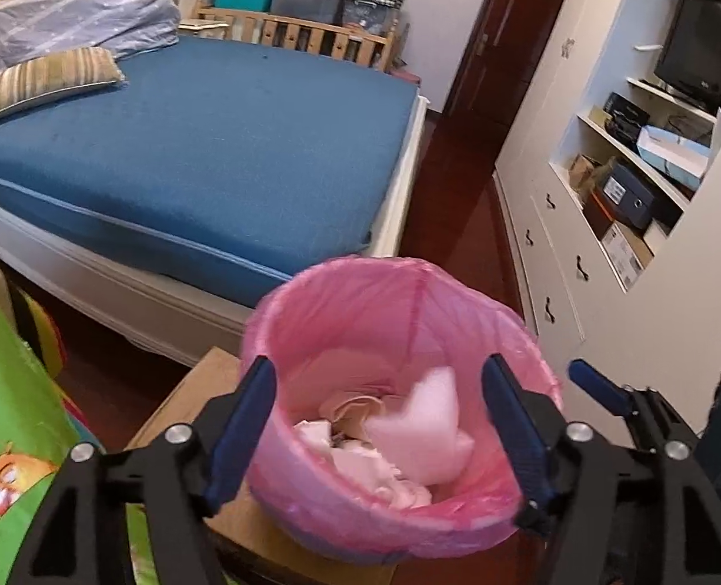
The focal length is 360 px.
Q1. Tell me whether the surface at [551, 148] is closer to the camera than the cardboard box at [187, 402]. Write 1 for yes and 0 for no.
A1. 0

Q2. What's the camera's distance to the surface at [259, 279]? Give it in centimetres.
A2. 55.3 centimetres from the camera.

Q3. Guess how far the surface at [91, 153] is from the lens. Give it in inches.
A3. Its depth is about 21.7 inches.

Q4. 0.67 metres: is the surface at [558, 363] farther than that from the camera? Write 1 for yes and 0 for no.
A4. 1

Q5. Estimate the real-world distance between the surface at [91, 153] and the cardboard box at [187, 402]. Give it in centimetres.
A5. I get 57.0 centimetres.

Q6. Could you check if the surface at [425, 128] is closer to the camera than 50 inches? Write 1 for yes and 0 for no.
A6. 0

